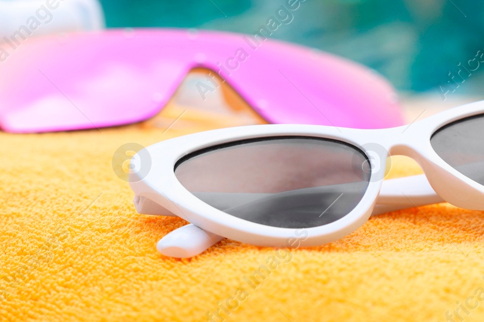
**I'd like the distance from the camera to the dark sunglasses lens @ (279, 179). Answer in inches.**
about 13.6 in

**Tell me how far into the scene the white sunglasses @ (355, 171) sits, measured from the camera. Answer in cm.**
about 34.7 cm

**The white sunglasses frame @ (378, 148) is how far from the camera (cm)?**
about 35.1 cm

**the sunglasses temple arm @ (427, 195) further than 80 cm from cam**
no

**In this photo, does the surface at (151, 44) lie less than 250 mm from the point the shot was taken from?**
no

